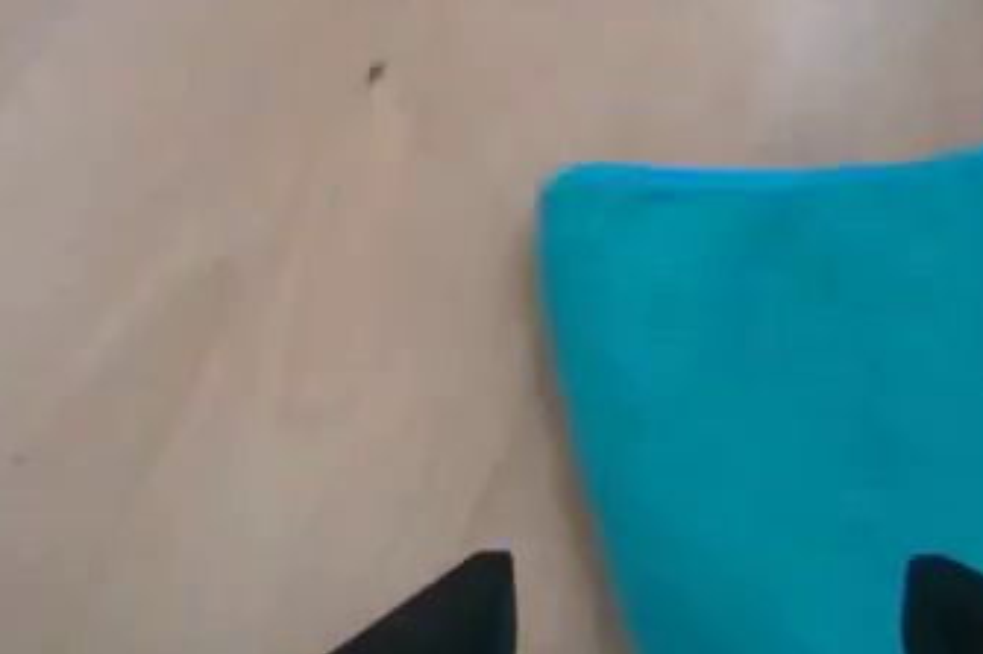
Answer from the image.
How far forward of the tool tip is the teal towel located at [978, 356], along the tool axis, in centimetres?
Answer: Still 7.9 cm.
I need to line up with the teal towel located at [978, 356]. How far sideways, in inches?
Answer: About 2.3 in to the right, I think.
